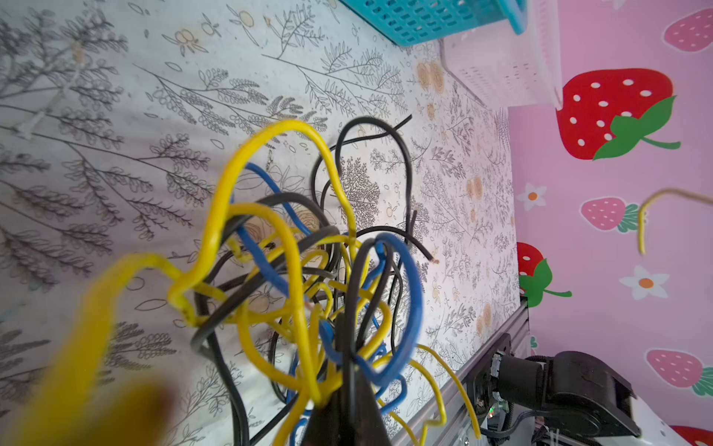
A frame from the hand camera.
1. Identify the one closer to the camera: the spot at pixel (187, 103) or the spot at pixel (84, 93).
the spot at pixel (84, 93)
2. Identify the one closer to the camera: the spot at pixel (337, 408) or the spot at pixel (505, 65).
the spot at pixel (337, 408)
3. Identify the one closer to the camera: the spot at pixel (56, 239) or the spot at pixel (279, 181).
the spot at pixel (56, 239)
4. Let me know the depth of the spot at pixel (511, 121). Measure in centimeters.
~64.1 centimeters
